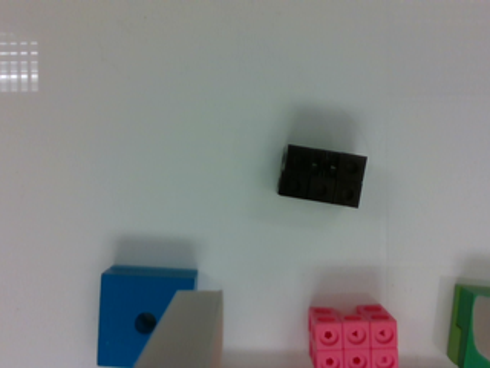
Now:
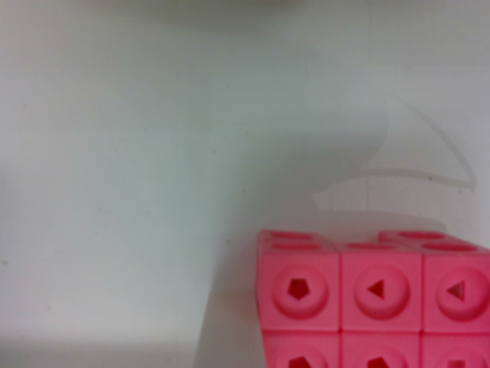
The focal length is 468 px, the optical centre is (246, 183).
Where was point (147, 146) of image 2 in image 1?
[263, 253]
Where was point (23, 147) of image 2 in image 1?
[215, 254]
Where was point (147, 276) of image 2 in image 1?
[264, 305]
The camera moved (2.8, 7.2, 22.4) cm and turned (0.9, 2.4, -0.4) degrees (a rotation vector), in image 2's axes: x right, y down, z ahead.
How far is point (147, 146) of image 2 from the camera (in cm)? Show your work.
Match in image 1: (263, 253)
Lens distortion: small
With the camera's turn undone = (263, 253) rotated by (-0.9, -2.4, 0.4) degrees = (243, 261)
Parallax in y = 261 - 146 = 115 px
Pixels from centre = 261 - 183 = 78 px
Depth = (focal length * move down - pixels from centre * move ahead) / parallax = (468 * 7.2 - 78 * 22.4) / 115 = (3369.6 - 1747.2) / 115 = 1622.4 / 115 = 14.1 cm
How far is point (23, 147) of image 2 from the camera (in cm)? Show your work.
Match in image 1: (215, 254)
Lens distortion: small
With the camera's turn undone = (215, 254) rotated by (-0.9, -2.4, 0.4) degrees = (195, 262)
Parallax in x = 195 - 23 = 172 px
Pixels from centre = 195 - 246 = -51 px
Depth = (focal length * move right - pixels from centre * move ahead) / parallax = (468 * 2.8 - (-51) * 22.4) / 172 = (1310.4 - (-1142.4)) / 172 = 2452.8 / 172 = 14.3 cm
